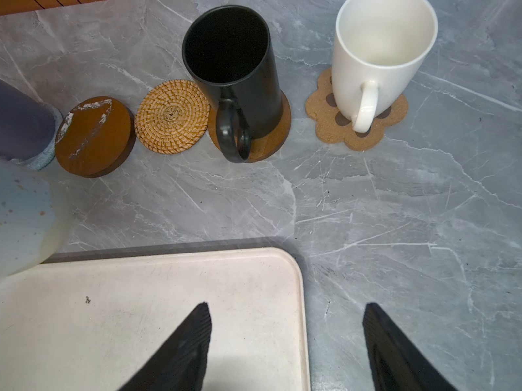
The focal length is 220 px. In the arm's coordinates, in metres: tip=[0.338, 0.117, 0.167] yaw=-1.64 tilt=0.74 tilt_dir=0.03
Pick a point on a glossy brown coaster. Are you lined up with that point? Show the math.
Glossy brown coaster: pixel (93, 135)
Where the gripper would land if lowered straight down: (306, 279)
Error right in the image ≈ -0.286 m
Error up in the image ≈ 0.170 m
Image right, in the arm's axes = (cos(yaw), sin(yaw)) = (cos(-1.64), sin(-1.64)) = (-0.069, -0.998)
Image up, in the arm's axes = (-sin(yaw), cos(yaw)) = (0.998, -0.069)
Move = error right × image right + error up × image up = -0.286 × (-0.069, -0.998) + 0.170 × (0.998, -0.069) = (0.189, 0.274) m
Goal = tip + move = (0.338, 0.117) + (0.189, 0.274) = (0.527, 0.391) m
Length of the move = √(0.189² + 0.274²) = 0.333 m
Lined up (within 0.02 m)? 0.333 ≥ 0.02, so no
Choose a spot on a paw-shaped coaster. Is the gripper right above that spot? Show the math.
Paw-shaped coaster: pixel (334, 129)
Where the gripper would land if lowered straight down: (306, 279)
Error right in the image ≈ 0.038 m
Error up in the image ≈ 0.167 m
Image right, in the arm's axes = (cos(yaw), sin(yaw)) = (cos(-1.64), sin(-1.64)) = (-0.069, -0.998)
Image up, in the arm's axes = (-sin(yaw), cos(yaw)) = (0.998, -0.069)
Move = error right × image right + error up × image up = 0.038 × (-0.069, -0.998) + 0.167 × (0.998, -0.069) = (0.164, -0.049) m
Goal = tip + move = (0.338, 0.117) + (0.164, -0.049) = (0.502, 0.068) m
Length of the move = √(0.164² + (-0.049)²) = 0.171 m
Lined up (within 0.02 m)? 0.171 ≥ 0.02, so no
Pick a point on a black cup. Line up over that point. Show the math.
Black cup: pixel (233, 68)
Where the gripper would land if lowered straight down: (306, 279)
Error right in the image ≈ -0.079 m
Error up in the image ≈ 0.216 m
Image right, in the arm's axes = (cos(yaw), sin(yaw)) = (cos(-1.64), sin(-1.64)) = (-0.069, -0.998)
Image up, in the arm's axes = (-sin(yaw), cos(yaw)) = (0.998, -0.069)
Move = error right × image right + error up × image up = -0.079 × (-0.069, -0.998) + 0.216 × (0.998, -0.069) = (0.221, 0.064) m
Goal = tip + move = (0.338, 0.117) + (0.221, 0.064) = (0.559, 0.181) m
Length of the move = √(0.221² + 0.064²) = 0.230 m
Lined up already (within 0.02 m)? 0.230 ≥ 0.02, so no
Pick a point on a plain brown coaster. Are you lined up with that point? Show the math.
Plain brown coaster: pixel (273, 135)
Where the gripper would land if lowered straight down: (306, 279)
Error right in the image ≈ -0.039 m
Error up in the image ≈ 0.161 m
Image right, in the arm's axes = (cos(yaw), sin(yaw)) = (cos(-1.64), sin(-1.64)) = (-0.069, -0.998)
Image up, in the arm's axes = (-sin(yaw), cos(yaw)) = (0.998, -0.069)
Move = error right × image right + error up × image up = -0.039 × (-0.069, -0.998) + 0.161 × (0.998, -0.069) = (0.163, 0.028) m
Goal = tip + move = (0.338, 0.117) + (0.163, 0.028) = (0.501, 0.145) m
Length of the move = √(0.163² + 0.028²) = 0.165 m
Lined up (within 0.02 m)? 0.165 ≥ 0.02, so no
